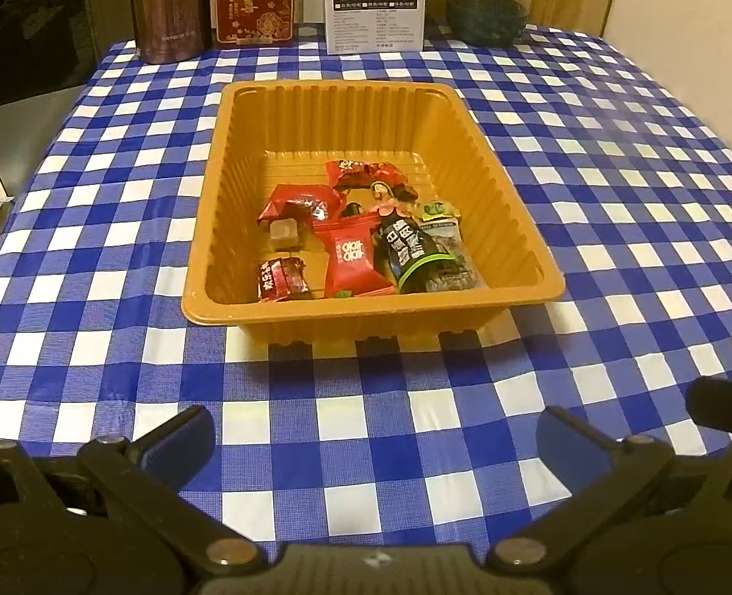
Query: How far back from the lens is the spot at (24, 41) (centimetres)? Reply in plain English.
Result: From the lens, the spot at (24, 41) is about 64.3 centimeters away.
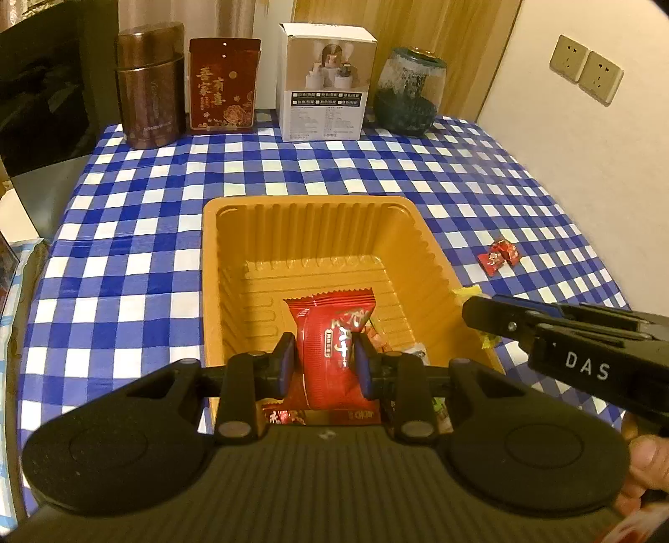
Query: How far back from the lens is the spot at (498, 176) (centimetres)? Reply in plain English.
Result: From the lens, the spot at (498, 176) is about 53.3 centimeters away.
